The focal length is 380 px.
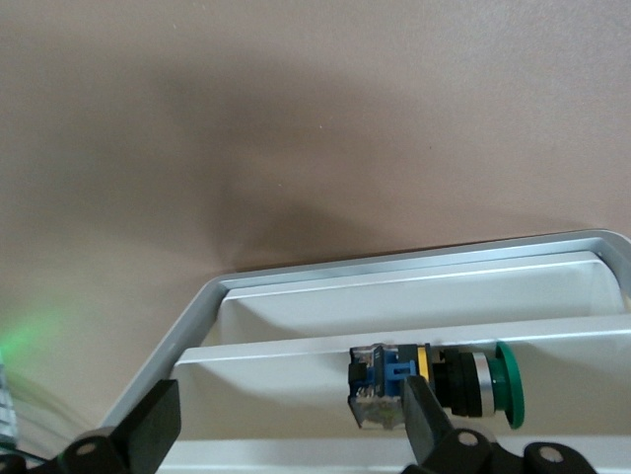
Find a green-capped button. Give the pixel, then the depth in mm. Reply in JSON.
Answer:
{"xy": [444, 386], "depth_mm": 166}

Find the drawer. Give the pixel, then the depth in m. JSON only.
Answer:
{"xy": [297, 350], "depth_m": 0.204}

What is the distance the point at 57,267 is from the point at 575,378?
0.394 m

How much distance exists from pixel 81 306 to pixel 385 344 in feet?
1.028

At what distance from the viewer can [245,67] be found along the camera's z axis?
8.91 inches

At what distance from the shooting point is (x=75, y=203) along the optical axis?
0.303 metres

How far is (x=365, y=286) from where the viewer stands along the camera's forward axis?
256 millimetres

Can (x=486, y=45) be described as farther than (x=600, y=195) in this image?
No

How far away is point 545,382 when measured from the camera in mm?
179

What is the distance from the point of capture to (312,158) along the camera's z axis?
0.808ft

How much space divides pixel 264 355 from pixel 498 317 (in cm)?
15.0

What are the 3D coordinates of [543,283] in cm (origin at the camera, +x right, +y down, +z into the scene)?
(13.6, 2.6, 22.9)

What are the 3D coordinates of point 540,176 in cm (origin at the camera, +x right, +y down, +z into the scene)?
(13.1, -3.8, 22.4)

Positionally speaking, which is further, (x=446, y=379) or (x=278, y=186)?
(x=278, y=186)

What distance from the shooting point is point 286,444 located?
0.546ft

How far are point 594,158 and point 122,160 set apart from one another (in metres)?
0.304

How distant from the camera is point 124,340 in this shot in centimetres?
37.5

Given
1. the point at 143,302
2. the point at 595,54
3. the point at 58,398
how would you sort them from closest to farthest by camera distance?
the point at 595,54, the point at 143,302, the point at 58,398

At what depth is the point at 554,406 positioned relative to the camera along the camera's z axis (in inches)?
7.25
